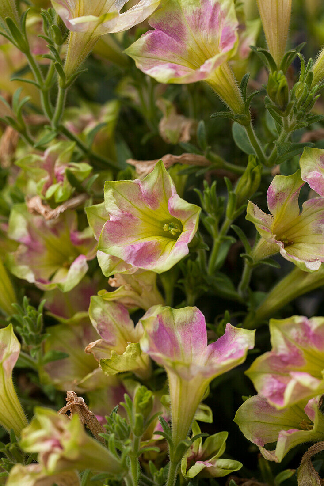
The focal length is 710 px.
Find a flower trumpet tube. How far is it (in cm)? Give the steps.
Location: (189, 357)
Edges: (185, 307), (185, 437)
Size in the image = 437 - 307 = 130 px
Actual size ~ 4.7 cm
Distance = focal length * actual size / size in the image = 710 * 4.7 / 130 = 25.7 cm
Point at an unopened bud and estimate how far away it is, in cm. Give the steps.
Location: (248, 181)
Edges: (238, 207), (256, 157)
Size in the image = sqrt((256 - 238)**2 + (207 - 157)**2) = 53 px
Actual size ~ 2.2 cm
Distance = focal length * actual size / size in the image = 710 * 2.2 / 53 = 29.5 cm
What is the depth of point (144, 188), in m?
0.276
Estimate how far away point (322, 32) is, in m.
0.451
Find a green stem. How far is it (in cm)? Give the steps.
Location: (89, 152)
Edges: (58, 127), (118, 169)
Size in the image = sqrt((118 - 58)**2 + (169 - 127)**2) = 73 px
Actual size ~ 3.7 cm
Distance = focal length * actual size / size in the image = 710 * 3.7 / 73 = 36.0 cm
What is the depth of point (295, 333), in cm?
24.3
